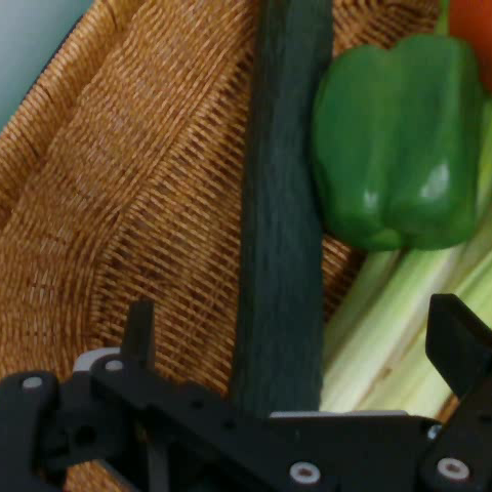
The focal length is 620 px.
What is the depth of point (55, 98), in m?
0.268
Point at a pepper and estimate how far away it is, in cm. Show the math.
Location: (398, 110)
Opposite edges: (398, 43), (398, 248)
Size in the image = 248 - 43 = 205 px
Real size ~ 8.5 cm
Depth = focal length * real size / size in the image = 620 * 8.5 / 205 = 25.7 cm
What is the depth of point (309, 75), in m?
0.281
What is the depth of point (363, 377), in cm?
25.6
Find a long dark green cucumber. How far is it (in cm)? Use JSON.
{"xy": [277, 364], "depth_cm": 23.6}
